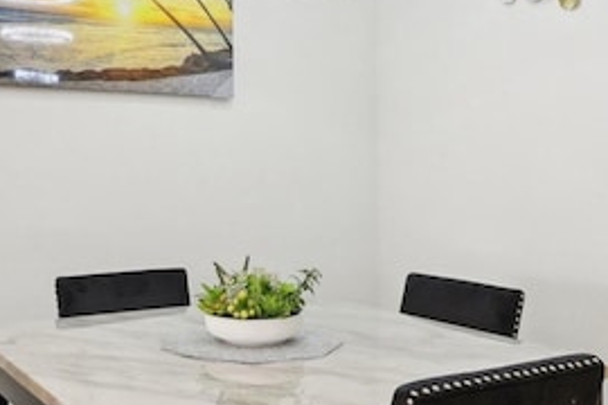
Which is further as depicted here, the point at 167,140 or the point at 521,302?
the point at 167,140

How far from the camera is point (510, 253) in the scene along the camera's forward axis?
114 inches

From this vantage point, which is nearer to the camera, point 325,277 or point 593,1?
point 593,1

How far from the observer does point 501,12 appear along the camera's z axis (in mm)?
2881

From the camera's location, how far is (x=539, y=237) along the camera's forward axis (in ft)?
9.11

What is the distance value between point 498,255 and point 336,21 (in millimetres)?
1160

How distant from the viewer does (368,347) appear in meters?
1.86

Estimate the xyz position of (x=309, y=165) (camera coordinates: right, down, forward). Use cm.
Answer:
(2, -15, 323)

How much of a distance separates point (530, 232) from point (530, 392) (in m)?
1.57

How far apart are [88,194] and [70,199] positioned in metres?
0.06

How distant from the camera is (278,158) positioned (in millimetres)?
3139

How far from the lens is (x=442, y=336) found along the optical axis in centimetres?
199

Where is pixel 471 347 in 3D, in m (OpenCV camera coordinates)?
(0.38, 0.33, 1.87)

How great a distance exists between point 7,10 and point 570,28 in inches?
72.1

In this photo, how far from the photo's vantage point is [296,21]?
318 centimetres

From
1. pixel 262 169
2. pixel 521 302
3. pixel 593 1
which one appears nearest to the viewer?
pixel 521 302

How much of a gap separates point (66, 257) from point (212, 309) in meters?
1.01

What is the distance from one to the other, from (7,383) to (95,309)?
0.54m

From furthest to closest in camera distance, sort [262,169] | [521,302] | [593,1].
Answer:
1. [262,169]
2. [593,1]
3. [521,302]

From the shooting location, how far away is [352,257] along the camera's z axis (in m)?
3.37

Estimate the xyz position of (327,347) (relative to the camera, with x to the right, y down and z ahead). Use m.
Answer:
(0.05, 0.33, 1.83)

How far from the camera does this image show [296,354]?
1.76 m

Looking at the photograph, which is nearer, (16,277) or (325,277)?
(16,277)
